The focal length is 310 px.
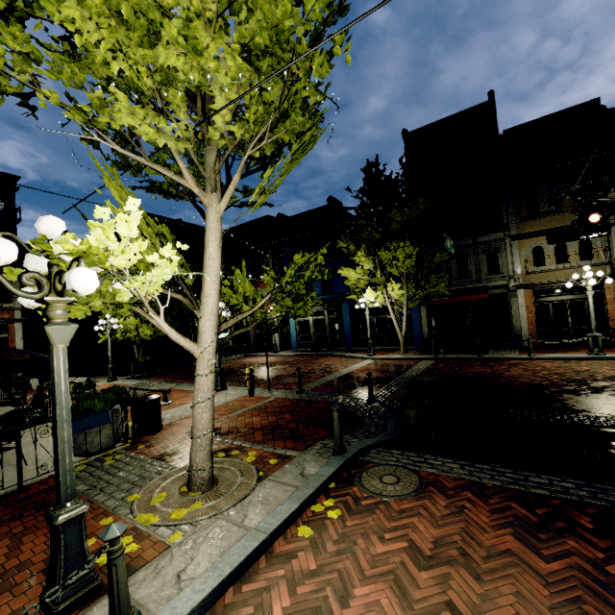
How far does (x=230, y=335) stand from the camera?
530 centimetres

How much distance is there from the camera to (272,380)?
13945mm

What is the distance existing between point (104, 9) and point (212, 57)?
973mm

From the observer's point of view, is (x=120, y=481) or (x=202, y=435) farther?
(x=120, y=481)

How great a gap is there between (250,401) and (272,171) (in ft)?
25.4

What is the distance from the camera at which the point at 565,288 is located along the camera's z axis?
53.4ft

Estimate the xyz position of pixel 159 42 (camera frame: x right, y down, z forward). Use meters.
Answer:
(-1.49, -2.66, 3.08)

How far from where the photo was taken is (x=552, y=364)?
1210cm

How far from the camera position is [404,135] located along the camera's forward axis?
20.4 meters

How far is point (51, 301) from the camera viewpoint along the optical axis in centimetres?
294

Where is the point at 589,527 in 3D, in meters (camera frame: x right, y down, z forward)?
(3.17, 2.47, 3.46)

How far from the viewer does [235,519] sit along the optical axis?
392 cm

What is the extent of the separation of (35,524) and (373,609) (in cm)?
462

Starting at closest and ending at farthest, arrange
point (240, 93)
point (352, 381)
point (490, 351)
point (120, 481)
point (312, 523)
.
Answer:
point (240, 93)
point (312, 523)
point (120, 481)
point (352, 381)
point (490, 351)

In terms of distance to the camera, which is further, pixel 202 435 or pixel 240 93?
pixel 202 435

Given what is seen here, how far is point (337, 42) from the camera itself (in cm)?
300

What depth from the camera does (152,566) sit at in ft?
10.7

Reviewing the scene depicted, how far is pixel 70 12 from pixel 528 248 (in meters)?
20.5

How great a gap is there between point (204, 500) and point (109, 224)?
12.7 feet

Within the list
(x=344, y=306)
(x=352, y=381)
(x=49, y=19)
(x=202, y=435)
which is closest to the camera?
(x=49, y=19)

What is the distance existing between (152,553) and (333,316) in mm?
20694

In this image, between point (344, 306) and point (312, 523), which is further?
point (344, 306)

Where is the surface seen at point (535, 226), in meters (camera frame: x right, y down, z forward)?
(12.68, -4.51, 17.08)
